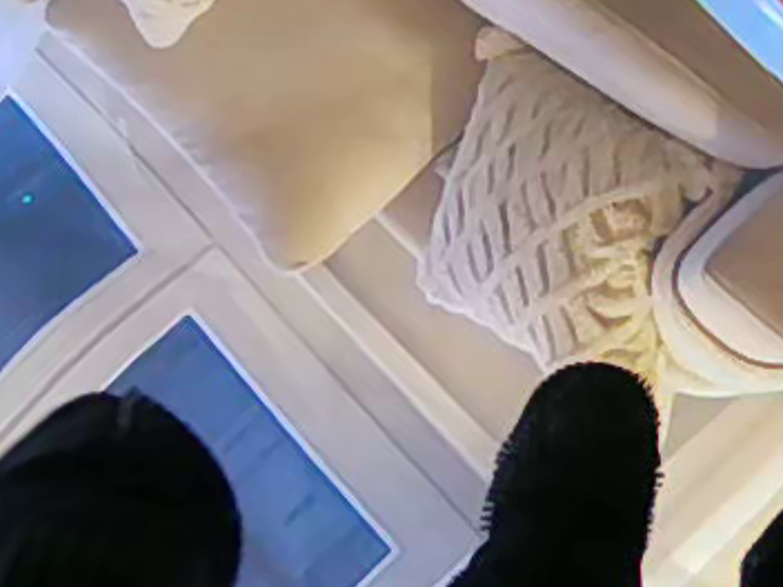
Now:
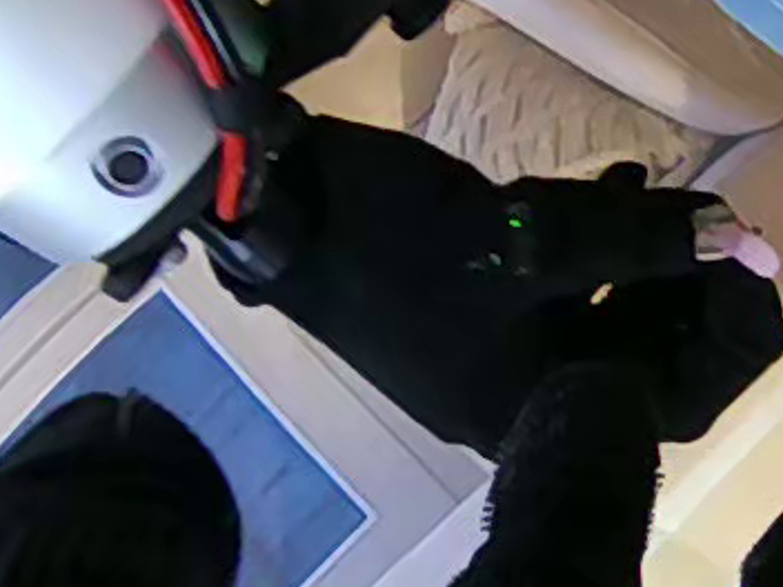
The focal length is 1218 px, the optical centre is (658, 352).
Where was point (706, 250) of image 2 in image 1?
moved
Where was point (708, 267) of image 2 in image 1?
moved
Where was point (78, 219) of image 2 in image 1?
moved
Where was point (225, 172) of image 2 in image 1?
moved
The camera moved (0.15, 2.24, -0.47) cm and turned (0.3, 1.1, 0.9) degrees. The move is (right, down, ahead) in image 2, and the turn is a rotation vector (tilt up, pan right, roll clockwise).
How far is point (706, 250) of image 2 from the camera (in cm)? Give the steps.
Same point in image 1: it moved, so can't triangulate
Depth ≈ 30.2 cm
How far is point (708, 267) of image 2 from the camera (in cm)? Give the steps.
Same point in image 1: it moved, so can't triangulate
Depth ≈ 31.1 cm
